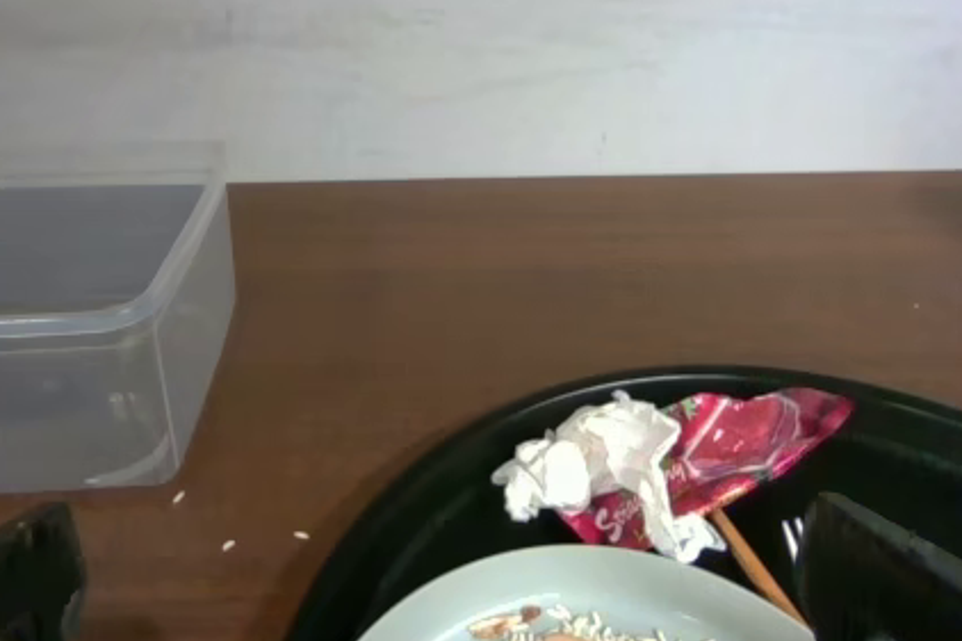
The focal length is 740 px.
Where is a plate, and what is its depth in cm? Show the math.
Position in the image: (397, 637)
Endpoints: (384, 614), (785, 614)
Span in the image = 785 - 384 = 401 px
Actual span ~ 13.4 cm
Depth = focal length * actual span / span in the image = 740 * 13.4 / 401 = 24.7 cm
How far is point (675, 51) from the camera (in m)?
0.576
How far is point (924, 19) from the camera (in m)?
0.569
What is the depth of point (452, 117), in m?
0.599
